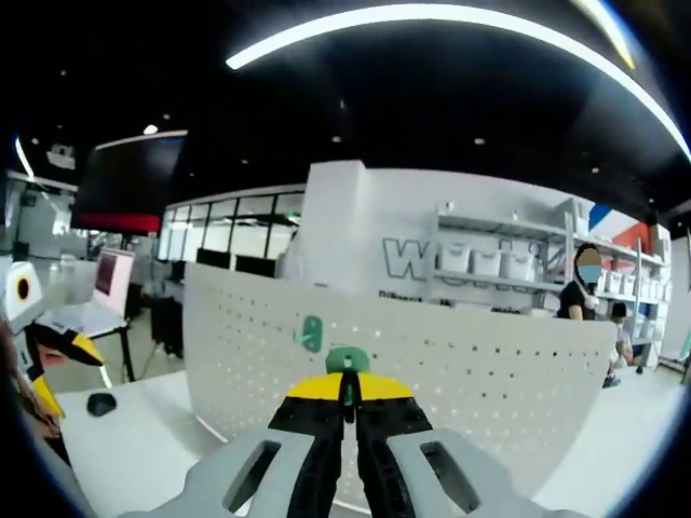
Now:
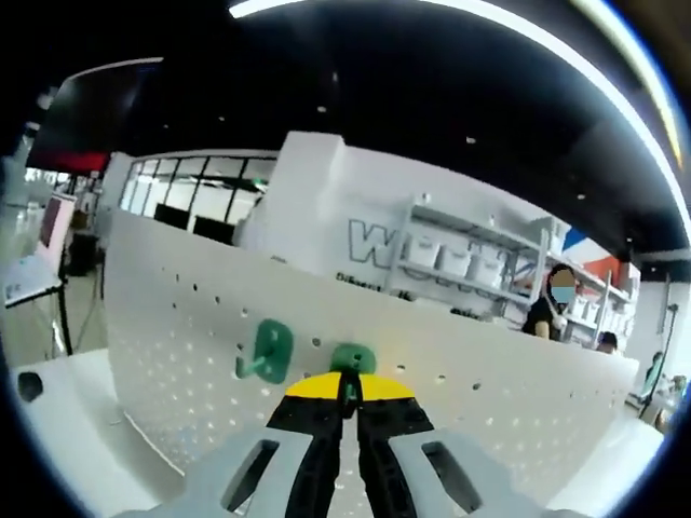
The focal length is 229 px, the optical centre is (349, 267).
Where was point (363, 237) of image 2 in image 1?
[398, 254]
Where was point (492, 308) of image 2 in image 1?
[532, 301]
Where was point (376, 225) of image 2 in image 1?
[408, 240]
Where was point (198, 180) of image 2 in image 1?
[232, 221]
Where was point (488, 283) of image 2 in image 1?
[521, 277]
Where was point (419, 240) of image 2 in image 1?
[449, 247]
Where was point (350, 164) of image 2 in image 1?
[374, 186]
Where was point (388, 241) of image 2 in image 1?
[422, 254]
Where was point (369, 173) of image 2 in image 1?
[393, 191]
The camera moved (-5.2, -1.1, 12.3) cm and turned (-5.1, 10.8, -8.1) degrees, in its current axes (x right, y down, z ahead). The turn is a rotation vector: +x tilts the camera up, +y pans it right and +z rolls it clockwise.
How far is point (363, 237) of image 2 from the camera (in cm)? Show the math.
In image 1: (398, 254)
Lens distortion: small
Corrected for the turn = (398, 254) rotated by (5.1, -10.8, 8.1) degrees = (357, 238)
Parallax in x = 357 - 363 = -6 px, too small to triangulate
Depth ~ 260.8 cm
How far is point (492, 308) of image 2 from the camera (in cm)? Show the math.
In image 1: (532, 301)
Lens distortion: too large to triangulate
Depth ~ 230.5 cm
